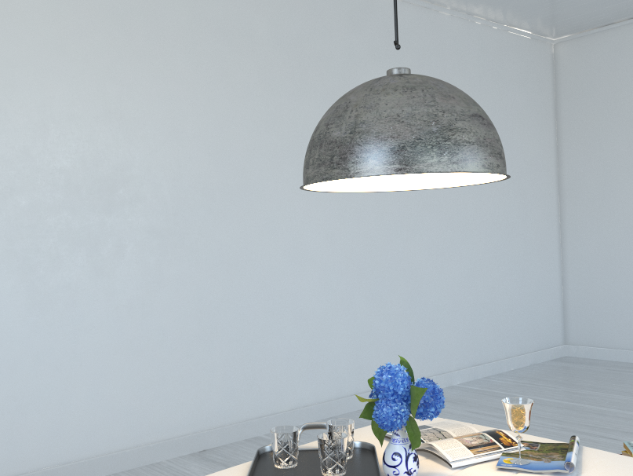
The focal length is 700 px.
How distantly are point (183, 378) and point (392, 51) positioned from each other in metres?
3.48

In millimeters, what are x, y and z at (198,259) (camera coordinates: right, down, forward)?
(-844, 154, 4949)

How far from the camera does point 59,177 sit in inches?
170

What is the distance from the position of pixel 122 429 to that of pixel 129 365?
0.41 metres

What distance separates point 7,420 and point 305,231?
2579 mm

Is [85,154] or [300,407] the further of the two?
[300,407]

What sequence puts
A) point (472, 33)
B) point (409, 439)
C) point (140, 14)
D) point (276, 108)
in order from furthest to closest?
point (472, 33)
point (276, 108)
point (140, 14)
point (409, 439)

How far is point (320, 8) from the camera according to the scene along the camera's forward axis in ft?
19.0

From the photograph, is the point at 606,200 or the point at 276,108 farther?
the point at 606,200

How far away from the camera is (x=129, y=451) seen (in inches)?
178

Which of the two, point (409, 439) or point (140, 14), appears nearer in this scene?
point (409, 439)

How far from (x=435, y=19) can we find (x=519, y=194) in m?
2.13

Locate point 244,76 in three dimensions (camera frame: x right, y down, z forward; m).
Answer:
(-0.54, -1.22, 5.27)

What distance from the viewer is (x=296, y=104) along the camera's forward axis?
5596mm

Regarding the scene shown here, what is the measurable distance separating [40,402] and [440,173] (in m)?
3.08

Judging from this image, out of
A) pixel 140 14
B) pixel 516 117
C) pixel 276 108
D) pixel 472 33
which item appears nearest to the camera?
pixel 140 14

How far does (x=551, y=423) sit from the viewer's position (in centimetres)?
522

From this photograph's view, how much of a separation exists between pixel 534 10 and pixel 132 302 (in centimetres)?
499

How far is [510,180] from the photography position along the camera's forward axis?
296 inches

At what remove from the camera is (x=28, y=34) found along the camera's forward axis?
167 inches

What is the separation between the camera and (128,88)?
465 centimetres

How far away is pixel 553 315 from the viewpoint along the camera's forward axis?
315 inches

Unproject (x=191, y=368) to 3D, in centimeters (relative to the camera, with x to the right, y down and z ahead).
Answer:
(-88, 92, 488)
